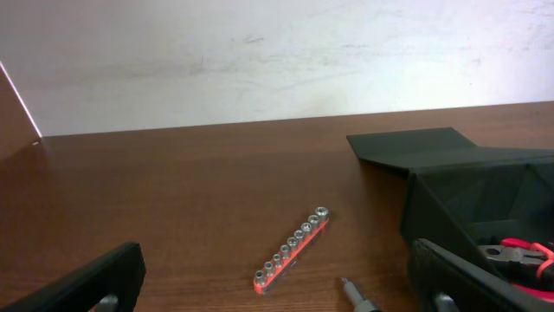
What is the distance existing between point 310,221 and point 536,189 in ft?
0.805

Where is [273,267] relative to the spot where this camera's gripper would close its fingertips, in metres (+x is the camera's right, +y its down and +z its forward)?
(-0.003, 0.074, 0.177)

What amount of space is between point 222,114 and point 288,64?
0.597 feet

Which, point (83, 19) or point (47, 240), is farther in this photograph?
point (83, 19)

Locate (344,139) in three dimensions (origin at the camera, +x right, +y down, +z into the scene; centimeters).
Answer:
(12.8, -3.3, 53.1)

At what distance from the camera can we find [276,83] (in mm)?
590

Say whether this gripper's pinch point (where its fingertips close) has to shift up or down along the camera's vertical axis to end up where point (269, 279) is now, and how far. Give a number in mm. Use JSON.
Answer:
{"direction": "down", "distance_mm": 85}

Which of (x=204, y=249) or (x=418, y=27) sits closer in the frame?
(x=204, y=249)

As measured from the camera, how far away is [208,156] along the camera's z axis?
0.515 m

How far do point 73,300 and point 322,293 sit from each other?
0.794 ft

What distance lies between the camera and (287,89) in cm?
59.7

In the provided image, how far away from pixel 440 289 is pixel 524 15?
0.682 metres

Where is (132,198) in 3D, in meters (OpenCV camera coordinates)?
(-0.218, 0.063, 0.419)

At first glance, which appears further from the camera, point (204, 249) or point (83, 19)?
point (83, 19)

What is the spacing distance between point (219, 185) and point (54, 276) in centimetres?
22.0

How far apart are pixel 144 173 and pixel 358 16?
1.581 feet

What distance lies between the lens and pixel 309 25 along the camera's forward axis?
1.750 ft

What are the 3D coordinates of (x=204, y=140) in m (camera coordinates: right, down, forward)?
(-0.147, -0.032, 0.569)

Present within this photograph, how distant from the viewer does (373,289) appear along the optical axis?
0.266m

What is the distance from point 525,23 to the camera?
1.744ft

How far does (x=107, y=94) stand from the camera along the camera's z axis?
0.598m

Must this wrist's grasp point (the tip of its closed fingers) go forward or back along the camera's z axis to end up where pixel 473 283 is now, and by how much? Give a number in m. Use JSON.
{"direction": "back", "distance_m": 0.030}

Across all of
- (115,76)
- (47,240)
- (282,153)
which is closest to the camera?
(47,240)

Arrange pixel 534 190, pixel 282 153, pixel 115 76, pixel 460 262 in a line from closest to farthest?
pixel 460 262
pixel 534 190
pixel 282 153
pixel 115 76

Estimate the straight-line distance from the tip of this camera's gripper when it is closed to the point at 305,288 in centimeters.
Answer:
20.3

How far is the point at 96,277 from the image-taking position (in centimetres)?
7.1

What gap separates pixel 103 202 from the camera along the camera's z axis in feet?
1.362
